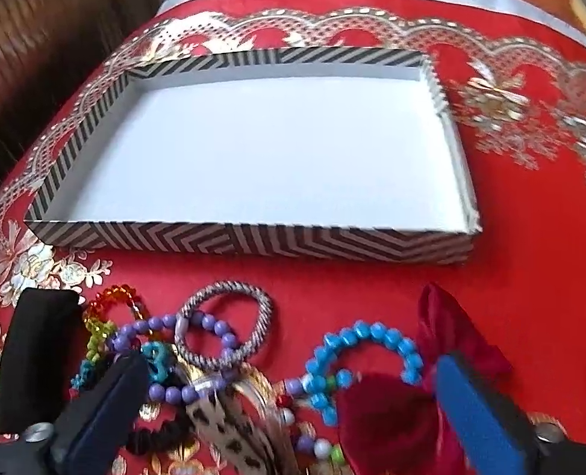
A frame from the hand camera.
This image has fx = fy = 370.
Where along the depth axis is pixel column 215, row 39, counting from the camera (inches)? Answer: Pixel column 215, row 39 sits about 16.5 in away.
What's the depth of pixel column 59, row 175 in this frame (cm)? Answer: Approximately 28.1 cm.
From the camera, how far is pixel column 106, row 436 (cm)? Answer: Somewhere near 7.3 cm.
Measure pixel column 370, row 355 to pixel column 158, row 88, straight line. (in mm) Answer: Close to 361 mm.
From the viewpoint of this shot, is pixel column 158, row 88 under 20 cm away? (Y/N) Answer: N
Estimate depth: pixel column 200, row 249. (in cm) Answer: I'd estimate 23.8 cm.
